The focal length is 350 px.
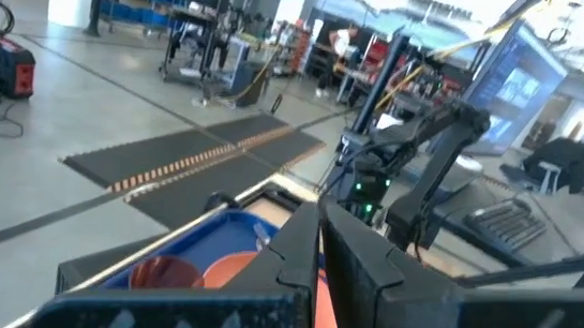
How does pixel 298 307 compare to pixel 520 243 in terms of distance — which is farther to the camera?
pixel 520 243

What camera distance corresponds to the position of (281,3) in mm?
5739

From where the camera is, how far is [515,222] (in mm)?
1212

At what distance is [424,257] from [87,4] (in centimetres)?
651.5

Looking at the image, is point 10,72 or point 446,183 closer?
point 446,183

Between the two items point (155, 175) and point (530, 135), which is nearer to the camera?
point (155, 175)

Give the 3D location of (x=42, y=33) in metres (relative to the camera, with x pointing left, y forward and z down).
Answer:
(3.727, 5.065, -1.943)

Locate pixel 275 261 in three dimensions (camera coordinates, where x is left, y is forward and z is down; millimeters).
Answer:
(3, 68, 19)

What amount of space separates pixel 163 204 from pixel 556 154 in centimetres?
450.3

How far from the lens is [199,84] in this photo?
213.09 inches

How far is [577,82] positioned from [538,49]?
177.36 inches

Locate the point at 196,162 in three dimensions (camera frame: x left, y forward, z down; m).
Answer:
(0.867, 3.153, -0.015)

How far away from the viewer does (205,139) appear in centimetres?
370.8

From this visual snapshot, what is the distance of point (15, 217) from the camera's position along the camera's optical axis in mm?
1874

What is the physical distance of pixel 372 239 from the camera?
7.9 centimetres

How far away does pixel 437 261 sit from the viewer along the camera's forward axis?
94.1cm

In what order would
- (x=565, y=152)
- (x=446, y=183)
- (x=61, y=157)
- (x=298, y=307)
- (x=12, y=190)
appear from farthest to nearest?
(x=565, y=152), (x=61, y=157), (x=12, y=190), (x=446, y=183), (x=298, y=307)

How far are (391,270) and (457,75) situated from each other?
1.52 meters

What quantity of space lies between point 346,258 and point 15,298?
190.9 centimetres

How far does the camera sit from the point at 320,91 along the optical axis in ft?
20.79

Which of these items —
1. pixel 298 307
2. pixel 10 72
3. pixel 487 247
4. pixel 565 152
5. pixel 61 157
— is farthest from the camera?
pixel 565 152

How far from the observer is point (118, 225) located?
2.08 m

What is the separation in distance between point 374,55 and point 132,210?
4704 mm
